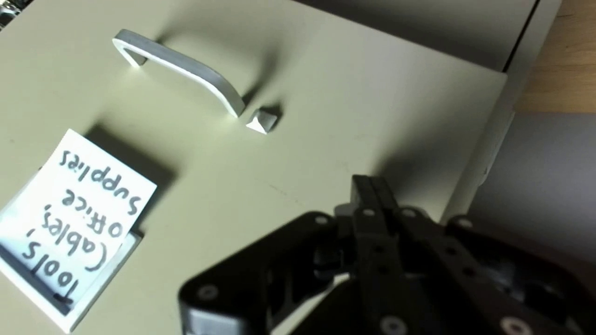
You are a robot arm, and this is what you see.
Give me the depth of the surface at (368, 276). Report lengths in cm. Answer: Approximately 9 centimetres.
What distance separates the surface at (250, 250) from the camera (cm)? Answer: Approximately 11 centimetres.
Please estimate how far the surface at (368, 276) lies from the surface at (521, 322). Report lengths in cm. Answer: Approximately 3 centimetres.
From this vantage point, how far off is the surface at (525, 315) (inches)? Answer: Approximately 3 inches.
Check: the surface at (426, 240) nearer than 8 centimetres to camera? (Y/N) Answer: N.
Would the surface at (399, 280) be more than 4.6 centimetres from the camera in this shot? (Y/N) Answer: Y.
